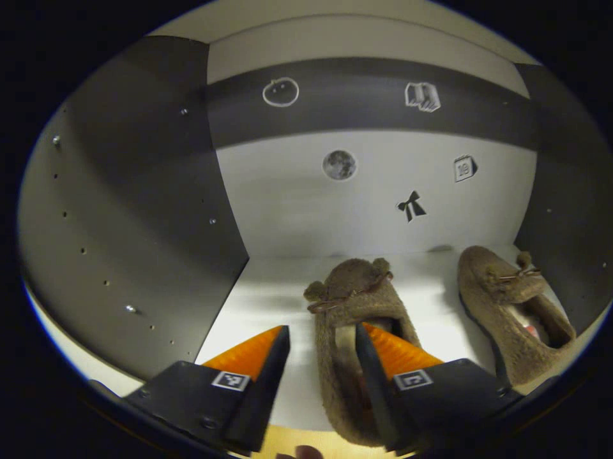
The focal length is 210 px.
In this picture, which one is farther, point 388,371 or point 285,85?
point 285,85

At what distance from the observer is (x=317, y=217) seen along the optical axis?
0.270 metres

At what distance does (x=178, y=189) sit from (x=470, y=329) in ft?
1.156

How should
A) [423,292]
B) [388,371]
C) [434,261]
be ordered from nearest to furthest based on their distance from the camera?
[388,371]
[423,292]
[434,261]

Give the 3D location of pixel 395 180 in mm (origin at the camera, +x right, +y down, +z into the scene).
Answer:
(107, -69, 225)

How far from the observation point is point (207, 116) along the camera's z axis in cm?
20.6

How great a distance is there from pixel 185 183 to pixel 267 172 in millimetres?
102

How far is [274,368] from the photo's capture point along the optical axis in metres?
0.086

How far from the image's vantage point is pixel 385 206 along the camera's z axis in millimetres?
247

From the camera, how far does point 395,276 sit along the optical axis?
24.6cm

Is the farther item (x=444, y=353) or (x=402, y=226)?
(x=402, y=226)

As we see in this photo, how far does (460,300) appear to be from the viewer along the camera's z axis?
17.9 cm

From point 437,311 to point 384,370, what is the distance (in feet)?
0.510

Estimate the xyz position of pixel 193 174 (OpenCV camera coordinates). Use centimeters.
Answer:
(-12.9, -7.1, 20.0)

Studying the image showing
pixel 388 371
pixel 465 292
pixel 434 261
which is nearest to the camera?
pixel 388 371

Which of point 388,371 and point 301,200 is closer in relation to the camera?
point 388,371

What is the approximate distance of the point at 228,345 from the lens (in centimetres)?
17.8

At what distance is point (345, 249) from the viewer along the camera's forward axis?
29.3 cm

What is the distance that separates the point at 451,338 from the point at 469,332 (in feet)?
0.080

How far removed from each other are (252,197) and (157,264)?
0.160 m

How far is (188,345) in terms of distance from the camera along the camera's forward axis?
154 millimetres

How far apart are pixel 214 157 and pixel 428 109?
0.901 feet

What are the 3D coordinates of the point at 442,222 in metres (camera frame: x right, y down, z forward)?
(0.192, -0.012, 0.244)
